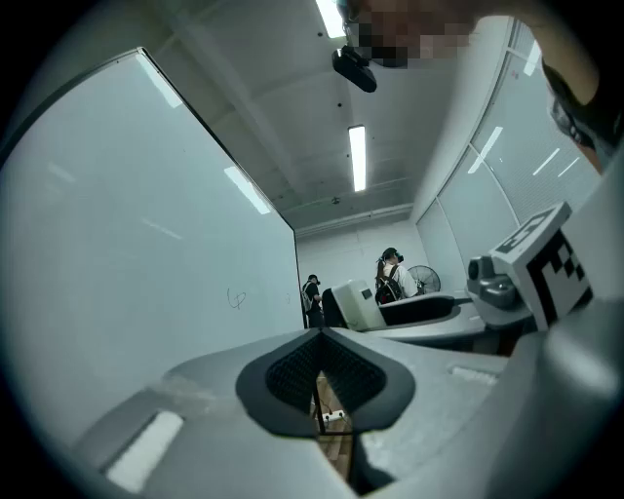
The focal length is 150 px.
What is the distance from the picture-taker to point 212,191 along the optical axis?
433mm

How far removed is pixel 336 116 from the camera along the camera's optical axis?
1.890m

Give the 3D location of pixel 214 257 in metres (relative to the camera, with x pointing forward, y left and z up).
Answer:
(0.401, 0.303, -0.021)

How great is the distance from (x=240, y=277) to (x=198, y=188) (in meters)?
0.334

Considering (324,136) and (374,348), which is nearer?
(374,348)

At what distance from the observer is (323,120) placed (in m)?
1.953

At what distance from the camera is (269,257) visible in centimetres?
75.9

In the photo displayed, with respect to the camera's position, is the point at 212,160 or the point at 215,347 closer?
the point at 215,347

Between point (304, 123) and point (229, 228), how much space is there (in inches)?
100.01

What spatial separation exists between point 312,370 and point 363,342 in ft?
0.143

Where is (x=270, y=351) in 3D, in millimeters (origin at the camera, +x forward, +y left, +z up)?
(68, 23, -53)

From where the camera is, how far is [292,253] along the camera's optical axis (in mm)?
1135

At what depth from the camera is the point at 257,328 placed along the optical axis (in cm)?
51.1

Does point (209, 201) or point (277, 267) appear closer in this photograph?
point (209, 201)

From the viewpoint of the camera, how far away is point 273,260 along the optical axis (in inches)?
31.49

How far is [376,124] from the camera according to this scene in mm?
1963
